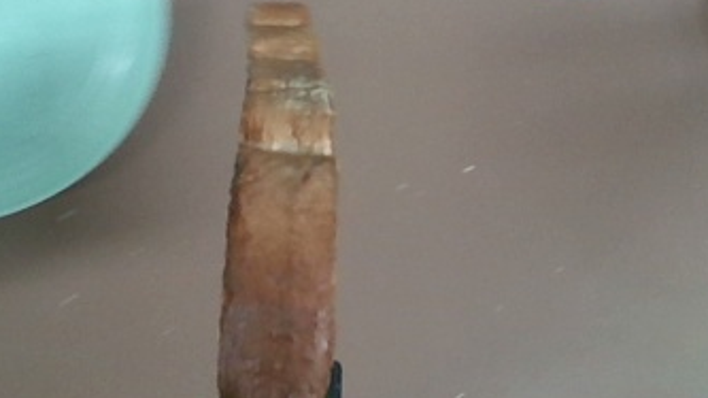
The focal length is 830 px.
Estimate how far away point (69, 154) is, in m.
0.426
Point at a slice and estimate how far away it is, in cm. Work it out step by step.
Location: (283, 216)
Edge pixels: (229, 217), (337, 222)
Size in the image = √((337 - 229)² + (222 - 217)²) = 108 px
Actual size ≈ 1.7 cm
Distance = focal length × actual size / size in the image = 830 × 1.7 / 108 = 13.1 cm
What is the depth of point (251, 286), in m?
0.125
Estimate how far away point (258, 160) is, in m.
0.130
